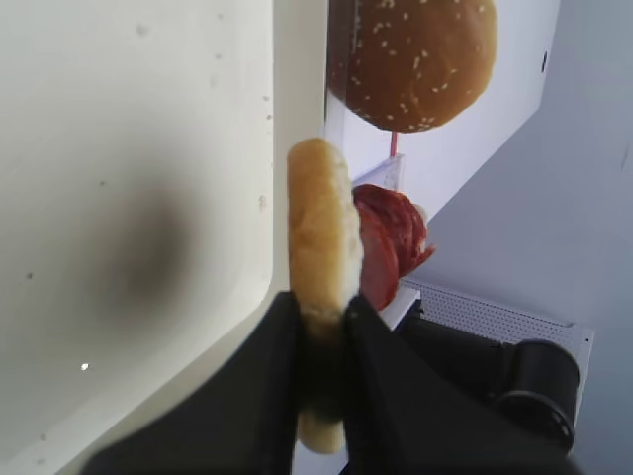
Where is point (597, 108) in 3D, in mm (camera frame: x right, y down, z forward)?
(675, -257, 1179)

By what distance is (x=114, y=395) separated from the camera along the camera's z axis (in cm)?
18.4

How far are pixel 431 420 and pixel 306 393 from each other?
0.052 meters

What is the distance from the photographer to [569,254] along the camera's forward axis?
1326 mm

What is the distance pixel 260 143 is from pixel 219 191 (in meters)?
0.035

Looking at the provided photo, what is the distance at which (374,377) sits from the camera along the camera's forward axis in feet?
0.255

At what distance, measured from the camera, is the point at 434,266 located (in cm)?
154.1

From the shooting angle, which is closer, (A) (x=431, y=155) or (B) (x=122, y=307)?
(B) (x=122, y=307)

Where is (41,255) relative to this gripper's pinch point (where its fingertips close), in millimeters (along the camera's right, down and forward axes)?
(-83, -16, 23)

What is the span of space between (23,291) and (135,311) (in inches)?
1.87

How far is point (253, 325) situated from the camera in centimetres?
25.7

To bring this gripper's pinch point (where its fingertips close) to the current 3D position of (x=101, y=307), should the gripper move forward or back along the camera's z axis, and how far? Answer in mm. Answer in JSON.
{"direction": "forward", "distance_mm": 48}

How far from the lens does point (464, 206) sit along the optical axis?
143.0 centimetres

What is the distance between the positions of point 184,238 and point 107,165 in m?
0.050

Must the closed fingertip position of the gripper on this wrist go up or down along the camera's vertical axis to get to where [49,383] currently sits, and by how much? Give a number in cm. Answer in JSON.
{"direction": "down", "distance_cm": 2.6}

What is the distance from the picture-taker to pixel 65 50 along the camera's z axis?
5.44 inches

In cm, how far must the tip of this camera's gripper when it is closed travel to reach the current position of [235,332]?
13.7

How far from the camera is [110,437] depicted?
18.6cm

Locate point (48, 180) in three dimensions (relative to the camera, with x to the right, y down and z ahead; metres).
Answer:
(-0.078, -0.010, 0.141)

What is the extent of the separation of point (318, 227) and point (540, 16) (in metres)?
1.044

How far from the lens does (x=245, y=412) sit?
0.067m

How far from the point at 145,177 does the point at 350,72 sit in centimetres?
11.7

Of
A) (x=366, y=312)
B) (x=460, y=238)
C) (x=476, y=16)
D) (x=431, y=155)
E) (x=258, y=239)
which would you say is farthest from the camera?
(x=460, y=238)

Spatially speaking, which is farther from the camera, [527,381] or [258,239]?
[527,381]

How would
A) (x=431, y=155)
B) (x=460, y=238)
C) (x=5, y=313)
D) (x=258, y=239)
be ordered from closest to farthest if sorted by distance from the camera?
(x=5, y=313), (x=258, y=239), (x=431, y=155), (x=460, y=238)

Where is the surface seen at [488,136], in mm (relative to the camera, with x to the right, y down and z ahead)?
(275, -128, 787)
